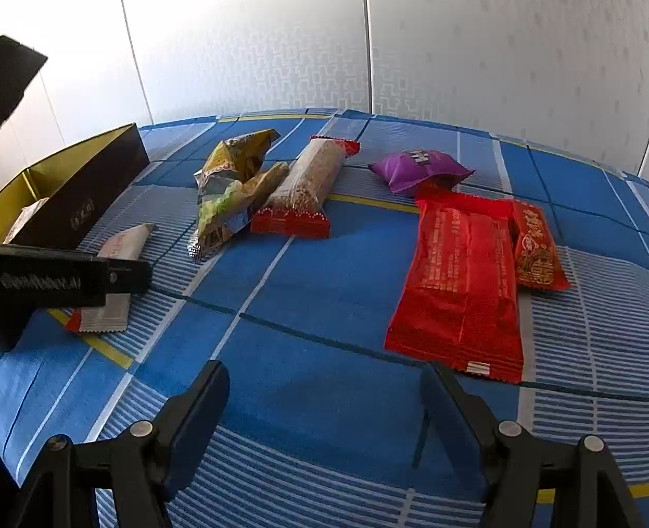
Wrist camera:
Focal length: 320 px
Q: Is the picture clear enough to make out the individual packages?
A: Yes, the scene is evenly lit and the packages are reasonably sharp.
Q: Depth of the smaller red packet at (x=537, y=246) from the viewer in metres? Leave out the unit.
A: 0.147
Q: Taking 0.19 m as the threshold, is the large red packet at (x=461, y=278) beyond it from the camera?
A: No.
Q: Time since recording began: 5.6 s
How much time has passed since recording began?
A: 5.6 seconds
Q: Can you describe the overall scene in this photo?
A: Several small packaged items in red, purple, gold and white wrappers are spread over a blue checked cloth, with an open dark box lined in gold at the left. Black gripper parts reach in from the left side and the bottom edge. A pale patterned wall stands behind the table.
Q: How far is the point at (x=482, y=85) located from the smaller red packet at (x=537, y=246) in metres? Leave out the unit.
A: 0.258
